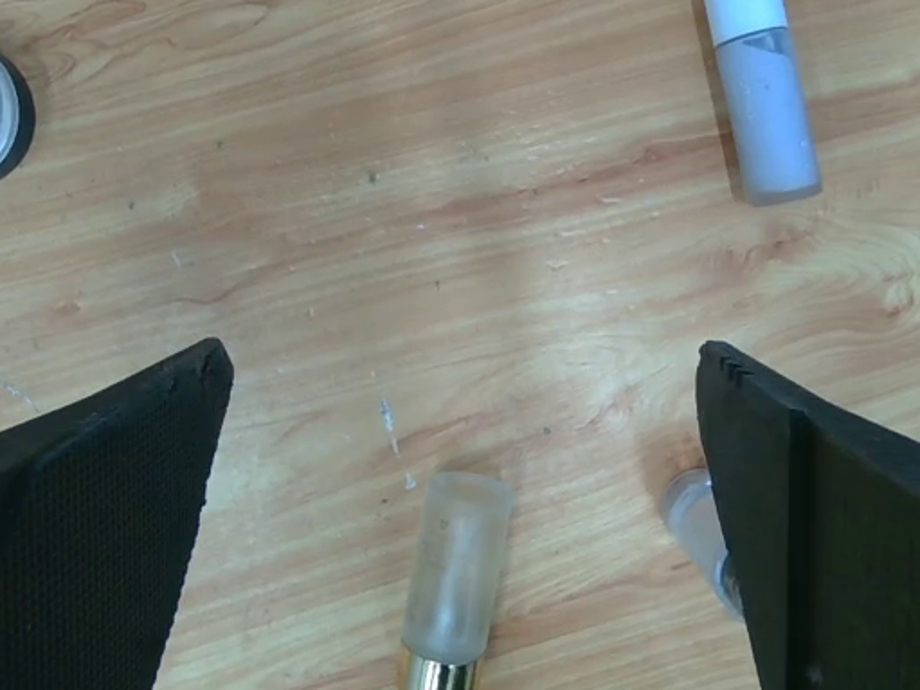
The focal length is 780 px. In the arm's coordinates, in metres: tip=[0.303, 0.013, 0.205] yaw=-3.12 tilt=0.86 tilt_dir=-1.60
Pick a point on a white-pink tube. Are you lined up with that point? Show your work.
White-pink tube: pixel (757, 60)
Going straight down, the gripper lands at: (455, 298)
Offset right in the picture: about 0.124 m
Offset up in the picture: about 0.099 m
Picture right, in the arm's axes = (cos(yaw), sin(yaw)) = (cos(-3.12), sin(-3.12)) = (-1.000, -0.022)
Picture up, in the arm's axes = (-sin(yaw), cos(yaw)) = (0.022, -1.000)
Move = offset right * picture right + offset up * picture up = 0.124 * (-1.000, -0.022) + 0.099 * (0.022, -1.000) = (-0.122, -0.102) m
Target = tip + move = (0.303, 0.013) + (-0.122, -0.102) = (0.181, -0.089) m
Length of the move = sqrt((-0.122)^2 + (-0.102)^2) = 0.159 m
Lined up (within 0.02 m)? 0.159 >= 0.02, so no
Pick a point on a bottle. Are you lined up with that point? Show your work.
Bottle: pixel (695, 525)
Going straight down, the gripper lands at: (455, 298)
Offset right in the picture: about 0.101 m
Offset up in the picture: about -0.093 m
Picture right, in the arm's axes = (cos(yaw), sin(yaw)) = (cos(-3.12), sin(-3.12)) = (-1.000, -0.022)
Picture up, in the arm's axes = (-sin(yaw), cos(yaw)) = (0.022, -1.000)
Move = offset right * picture right + offset up * picture up = 0.101 * (-1.000, -0.022) + (-0.093) * (0.022, -1.000) = (-0.103, 0.091) m
Target = tip + move = (0.303, 0.013) + (-0.103, 0.091) = (0.200, 0.104) m
Length of the move = sqrt((-0.103)^2 + 0.091^2) = 0.137 m
Lined up (within 0.02 m)? 0.137 >= 0.02, so no
